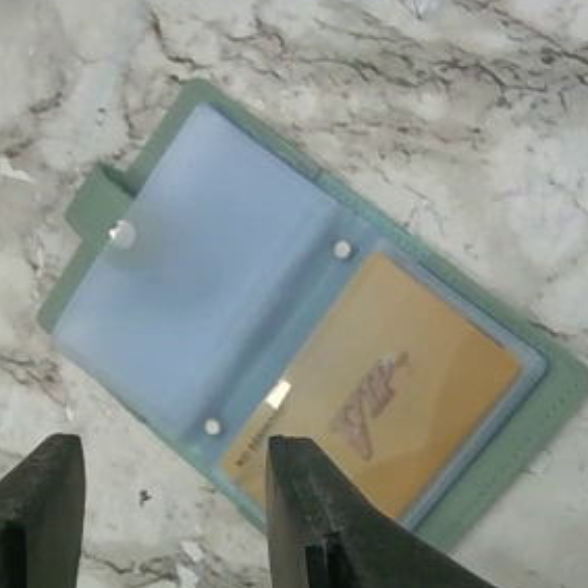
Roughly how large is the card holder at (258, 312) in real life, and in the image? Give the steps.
Real size ≈ 16.2 cm
Edge pixels: (81, 190), (494, 497)
Size in pixels = √((494 - 81)² + (497 - 190)²) = 515 px
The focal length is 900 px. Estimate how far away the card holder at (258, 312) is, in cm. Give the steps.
Depth = focal length · real size / size in pixels = 900 · 16.2 / 515 = 28.3 cm
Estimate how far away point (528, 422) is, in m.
0.255
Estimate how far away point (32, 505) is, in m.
0.106
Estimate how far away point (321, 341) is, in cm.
27.5
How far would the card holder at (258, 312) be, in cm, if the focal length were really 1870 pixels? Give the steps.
Depth = focal length · real size / size in pixels = 1870 · 16.2 / 515 = 58.8 cm
